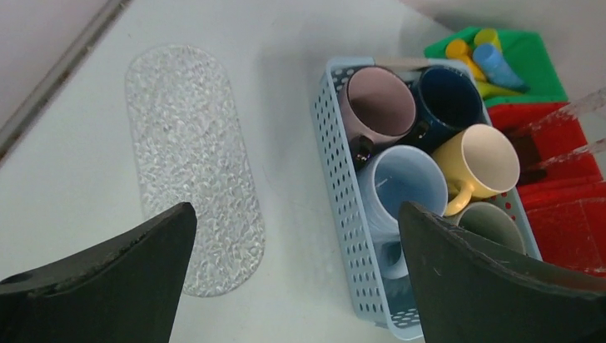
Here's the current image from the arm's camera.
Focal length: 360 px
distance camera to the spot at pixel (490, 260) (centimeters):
8
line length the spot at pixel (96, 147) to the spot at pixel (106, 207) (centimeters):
7
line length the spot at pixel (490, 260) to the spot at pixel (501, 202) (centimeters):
40
